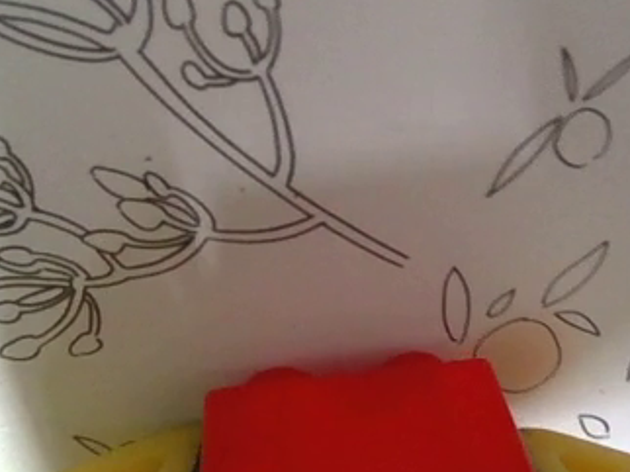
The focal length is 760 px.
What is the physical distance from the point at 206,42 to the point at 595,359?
64 millimetres

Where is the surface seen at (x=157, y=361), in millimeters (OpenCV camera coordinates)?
(-17, 14, 87)

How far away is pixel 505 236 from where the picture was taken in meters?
0.084

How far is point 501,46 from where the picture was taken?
0.072 m

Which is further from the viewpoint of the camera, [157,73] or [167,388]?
[167,388]

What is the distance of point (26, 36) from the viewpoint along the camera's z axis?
0.215ft

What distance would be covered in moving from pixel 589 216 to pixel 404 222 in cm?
2.2

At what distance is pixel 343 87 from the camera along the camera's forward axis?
0.236 ft

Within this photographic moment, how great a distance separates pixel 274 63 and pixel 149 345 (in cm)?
3.5

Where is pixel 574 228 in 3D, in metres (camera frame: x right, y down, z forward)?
(0.029, -0.001, 0.085)

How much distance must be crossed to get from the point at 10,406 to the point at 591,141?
70 millimetres

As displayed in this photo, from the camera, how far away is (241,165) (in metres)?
0.075

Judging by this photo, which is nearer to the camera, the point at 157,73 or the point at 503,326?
the point at 157,73

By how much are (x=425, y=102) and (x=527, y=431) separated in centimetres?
4.0

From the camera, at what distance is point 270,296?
8.4 cm

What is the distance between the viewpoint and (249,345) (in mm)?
88

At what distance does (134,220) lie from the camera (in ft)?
0.252

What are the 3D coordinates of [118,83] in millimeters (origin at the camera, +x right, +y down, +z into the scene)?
(-18, -14, 69)

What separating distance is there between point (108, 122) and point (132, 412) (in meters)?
0.037

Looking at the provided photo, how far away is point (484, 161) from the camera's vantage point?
7.9 centimetres
